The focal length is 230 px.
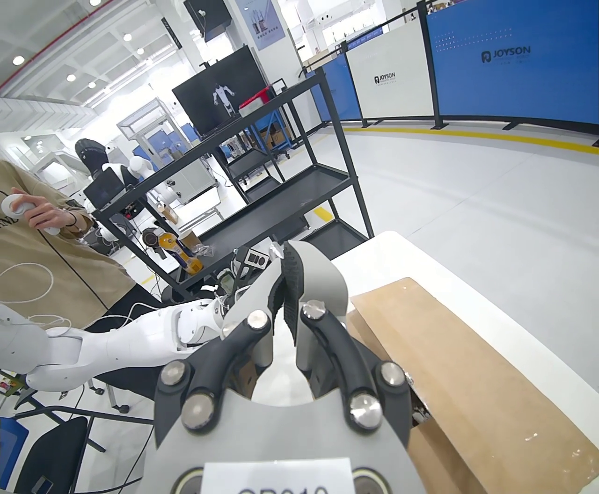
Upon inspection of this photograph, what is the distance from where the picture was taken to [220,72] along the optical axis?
3.019 meters

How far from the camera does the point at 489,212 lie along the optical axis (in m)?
1.244

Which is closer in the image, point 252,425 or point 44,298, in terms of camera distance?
point 252,425

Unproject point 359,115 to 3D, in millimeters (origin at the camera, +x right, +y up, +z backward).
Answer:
(921, 1785, -3050)

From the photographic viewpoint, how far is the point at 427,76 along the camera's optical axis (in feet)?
6.508

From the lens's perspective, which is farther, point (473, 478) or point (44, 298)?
point (44, 298)

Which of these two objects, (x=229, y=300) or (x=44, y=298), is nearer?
(x=229, y=300)

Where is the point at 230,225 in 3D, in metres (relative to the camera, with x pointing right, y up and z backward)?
(-0.273, 0.083, -0.999)

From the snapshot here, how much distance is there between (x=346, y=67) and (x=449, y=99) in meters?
1.418

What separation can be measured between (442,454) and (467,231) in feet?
4.352

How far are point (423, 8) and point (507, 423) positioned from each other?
270.8 centimetres

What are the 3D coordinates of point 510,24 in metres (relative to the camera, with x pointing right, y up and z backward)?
(1.476, 1.493, -1.265)

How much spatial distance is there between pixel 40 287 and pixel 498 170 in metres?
2.346

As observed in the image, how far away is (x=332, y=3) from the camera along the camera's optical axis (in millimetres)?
3518

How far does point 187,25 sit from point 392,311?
4.939 meters

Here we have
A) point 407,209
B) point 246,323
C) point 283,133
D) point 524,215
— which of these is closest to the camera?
point 246,323

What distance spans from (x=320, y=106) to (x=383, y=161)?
6.627 feet

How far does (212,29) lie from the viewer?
2852 mm

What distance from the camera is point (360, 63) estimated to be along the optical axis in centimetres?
251.0

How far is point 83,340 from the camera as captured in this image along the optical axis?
418mm

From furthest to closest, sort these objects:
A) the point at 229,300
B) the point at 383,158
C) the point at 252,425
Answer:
the point at 383,158, the point at 229,300, the point at 252,425

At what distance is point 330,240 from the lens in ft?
3.677

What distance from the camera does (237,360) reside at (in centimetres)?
7.1
